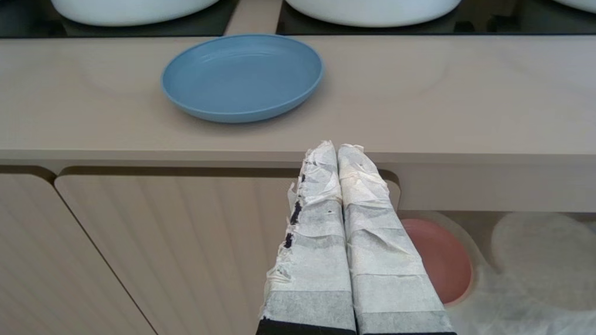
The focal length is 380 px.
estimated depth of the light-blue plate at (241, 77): 50.9 centimeters.
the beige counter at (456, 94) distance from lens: 47.2 centimeters.
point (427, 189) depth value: 43.2 centimeters.
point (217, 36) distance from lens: 60.1 centimeters.
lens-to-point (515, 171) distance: 40.8 centimeters.
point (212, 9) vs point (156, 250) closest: Point (156, 250).
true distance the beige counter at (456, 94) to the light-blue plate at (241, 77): 27.3 centimeters.
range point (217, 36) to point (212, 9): 10.3 centimeters.
